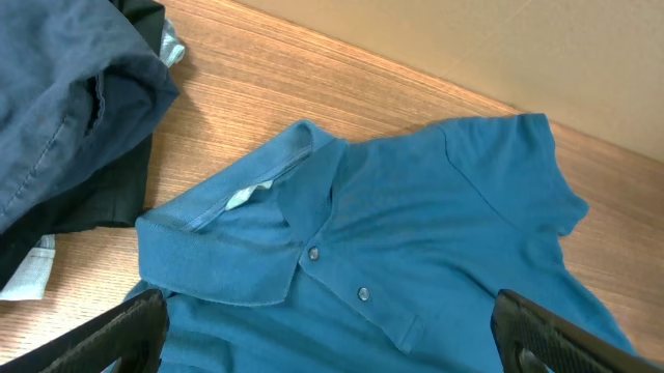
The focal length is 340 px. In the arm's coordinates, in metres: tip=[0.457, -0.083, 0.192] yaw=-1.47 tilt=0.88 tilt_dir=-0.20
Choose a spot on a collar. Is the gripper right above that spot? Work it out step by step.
Collar: at (249, 233)
Where the gripper would land: (245, 312)
Error right in the image ≈ -0.004 m
Error up in the image ≈ 0.064 m
Image right, in the arm's axes = (cos(yaw), sin(yaw)) = (cos(-1.47), sin(-1.47)) = (0.101, -0.995)
Image up, in the arm's axes = (-sin(yaw), cos(yaw)) = (0.995, 0.101)
Move = error right · image right + error up · image up = -0.004 · (0.101, -0.995) + 0.064 · (0.995, 0.101) = (0.063, 0.010) m
Target = tip + move = (0.457, -0.083) + (0.063, 0.010) = (0.520, -0.073) m
Length of the move = √(0.063² + 0.010²) = 0.064 m
Lined up (within 0.02 m)? 0.064 ≥ 0.02, so no
